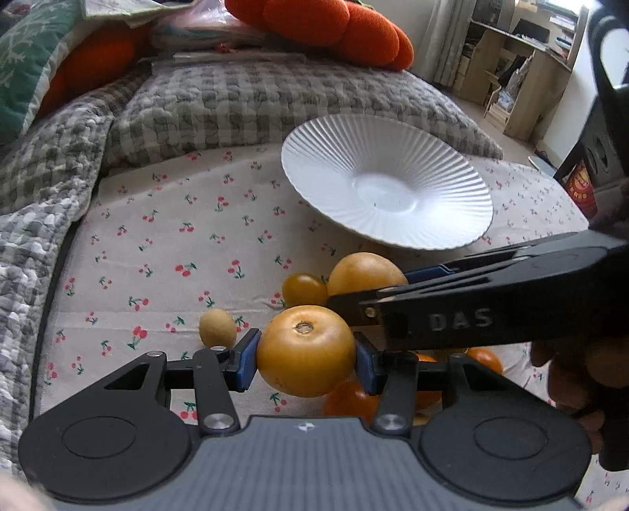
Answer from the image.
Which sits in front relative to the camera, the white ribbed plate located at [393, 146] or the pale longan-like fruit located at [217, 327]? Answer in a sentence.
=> The white ribbed plate located at [393, 146] and the pale longan-like fruit located at [217, 327] differ in depth, and the closer of them is the pale longan-like fruit.
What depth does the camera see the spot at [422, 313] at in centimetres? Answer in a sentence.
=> Seen from the camera, the spot at [422, 313] lies at a depth of 8.6 centimetres.
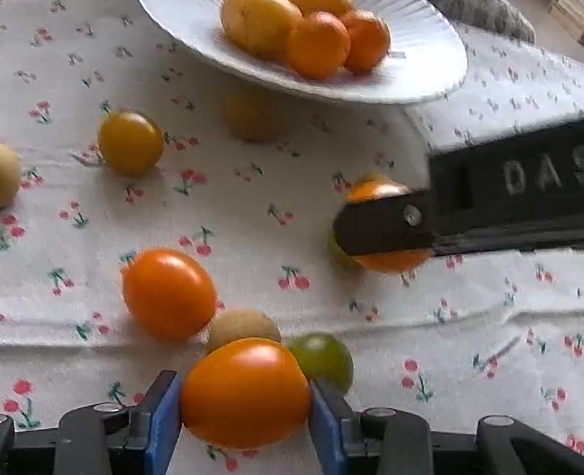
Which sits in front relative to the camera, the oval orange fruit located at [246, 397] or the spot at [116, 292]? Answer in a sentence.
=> The oval orange fruit located at [246, 397] and the spot at [116, 292] differ in depth, and the closer of them is the oval orange fruit located at [246, 397].
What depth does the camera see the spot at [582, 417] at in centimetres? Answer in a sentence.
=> Seen from the camera, the spot at [582, 417] lies at a depth of 22.1 centimetres.
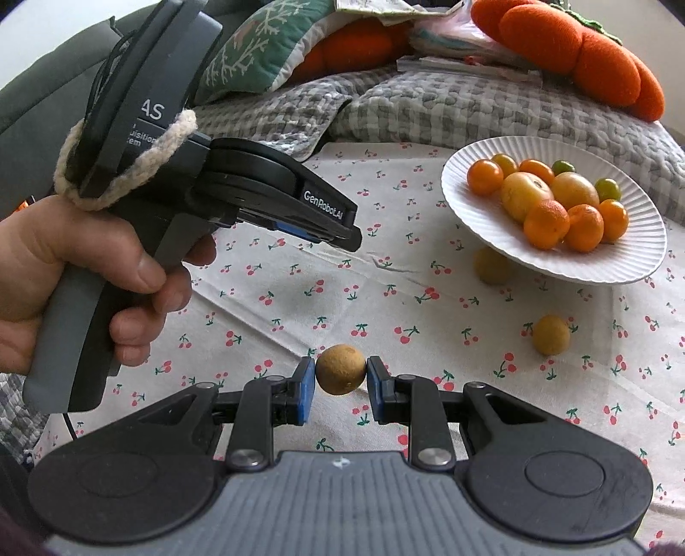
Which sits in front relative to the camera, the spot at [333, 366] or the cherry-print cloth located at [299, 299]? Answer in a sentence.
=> The spot at [333, 366] and the cherry-print cloth located at [299, 299] differ in depth, and the closer of them is the spot at [333, 366].
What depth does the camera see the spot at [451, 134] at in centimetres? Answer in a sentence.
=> Seen from the camera, the spot at [451, 134] lies at a depth of 33.8 centimetres.
